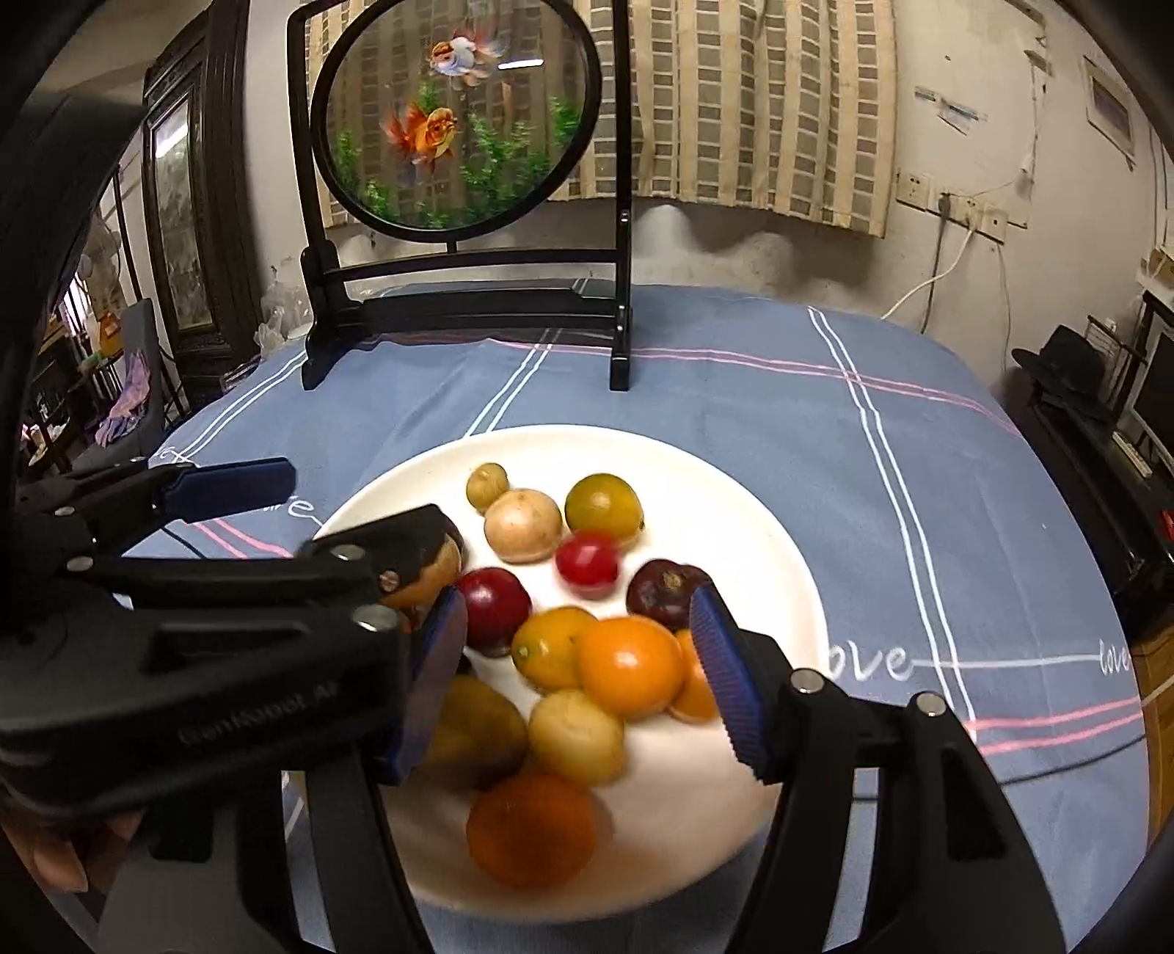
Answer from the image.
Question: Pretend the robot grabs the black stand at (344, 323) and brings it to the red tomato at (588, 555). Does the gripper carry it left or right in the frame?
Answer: Right

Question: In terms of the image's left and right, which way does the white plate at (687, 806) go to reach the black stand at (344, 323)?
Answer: Left

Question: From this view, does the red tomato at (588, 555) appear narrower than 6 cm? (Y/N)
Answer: Y

